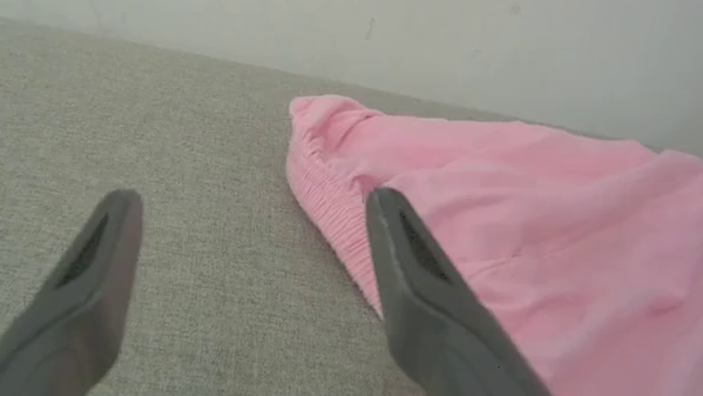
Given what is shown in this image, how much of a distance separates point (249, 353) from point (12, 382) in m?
0.141

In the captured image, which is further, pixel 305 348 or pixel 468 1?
pixel 468 1

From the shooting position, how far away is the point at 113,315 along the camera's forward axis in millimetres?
83

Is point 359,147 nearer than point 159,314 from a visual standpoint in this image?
No

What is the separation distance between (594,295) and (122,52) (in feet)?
1.007

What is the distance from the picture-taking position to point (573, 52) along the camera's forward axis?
577 millimetres

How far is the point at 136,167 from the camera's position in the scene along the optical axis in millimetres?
260

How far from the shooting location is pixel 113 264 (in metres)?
0.084

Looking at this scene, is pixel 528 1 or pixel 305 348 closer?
pixel 305 348

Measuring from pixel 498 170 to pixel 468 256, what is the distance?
4.8 cm

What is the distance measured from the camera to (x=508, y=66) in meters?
0.582

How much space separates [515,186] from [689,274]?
8.3cm

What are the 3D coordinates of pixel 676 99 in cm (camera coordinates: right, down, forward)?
(33.0, -10.2, 62.2)

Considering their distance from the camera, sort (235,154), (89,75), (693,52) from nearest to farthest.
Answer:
(235,154)
(89,75)
(693,52)

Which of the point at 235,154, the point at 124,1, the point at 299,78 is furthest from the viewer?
the point at 124,1

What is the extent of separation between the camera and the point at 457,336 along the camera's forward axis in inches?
3.07

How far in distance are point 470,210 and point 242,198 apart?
100 mm

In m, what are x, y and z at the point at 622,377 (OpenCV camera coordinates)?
(0.099, 0.065, 0.236)

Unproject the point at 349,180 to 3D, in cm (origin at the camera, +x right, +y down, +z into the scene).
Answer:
(-0.1, -0.8, 24.8)

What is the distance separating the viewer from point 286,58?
55.7 cm

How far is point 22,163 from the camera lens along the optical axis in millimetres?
241

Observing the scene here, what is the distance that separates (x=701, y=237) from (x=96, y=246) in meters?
0.283

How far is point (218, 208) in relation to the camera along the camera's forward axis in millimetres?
252
